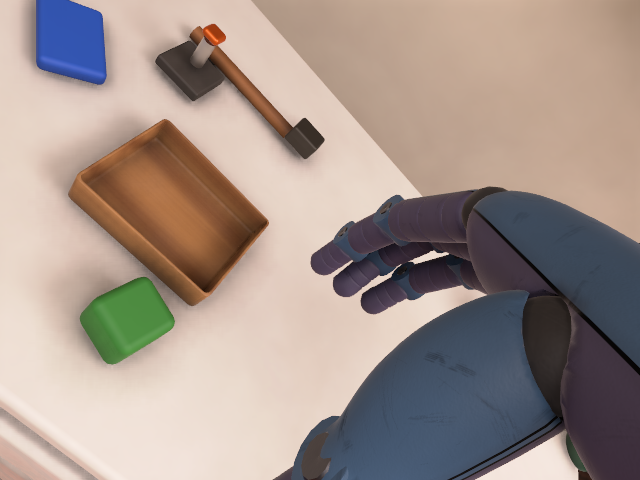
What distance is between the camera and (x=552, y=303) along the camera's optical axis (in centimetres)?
8.3

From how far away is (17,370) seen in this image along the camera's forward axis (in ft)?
1.045

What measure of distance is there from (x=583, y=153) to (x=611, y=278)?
1.143 m

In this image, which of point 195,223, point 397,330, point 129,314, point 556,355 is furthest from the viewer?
point 397,330

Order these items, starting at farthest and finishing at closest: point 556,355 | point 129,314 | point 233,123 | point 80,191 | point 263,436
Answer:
point 233,123
point 263,436
point 80,191
point 129,314
point 556,355

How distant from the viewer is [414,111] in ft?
3.765

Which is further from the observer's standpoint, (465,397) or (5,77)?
(5,77)

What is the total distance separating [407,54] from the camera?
1069 millimetres

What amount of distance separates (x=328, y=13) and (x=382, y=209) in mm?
1048

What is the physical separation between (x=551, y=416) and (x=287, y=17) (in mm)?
1218

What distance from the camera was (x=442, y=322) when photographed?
0.090 metres

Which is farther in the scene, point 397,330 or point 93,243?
point 397,330

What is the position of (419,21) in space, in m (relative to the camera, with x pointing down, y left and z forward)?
(-0.499, -0.227, 1.014)

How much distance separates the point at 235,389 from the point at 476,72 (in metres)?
0.924

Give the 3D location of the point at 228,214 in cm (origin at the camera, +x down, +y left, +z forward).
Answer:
(-2.8, 10.1, 48.9)

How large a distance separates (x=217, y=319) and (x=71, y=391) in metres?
0.137

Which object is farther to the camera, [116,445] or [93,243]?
[93,243]

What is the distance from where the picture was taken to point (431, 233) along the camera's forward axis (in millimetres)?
154

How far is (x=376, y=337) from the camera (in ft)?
1.844

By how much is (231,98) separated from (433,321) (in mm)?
533

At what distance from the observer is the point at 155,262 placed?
1.296 ft

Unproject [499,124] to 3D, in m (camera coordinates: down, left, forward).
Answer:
(-0.282, -0.438, 1.082)

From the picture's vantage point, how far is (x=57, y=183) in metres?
0.389
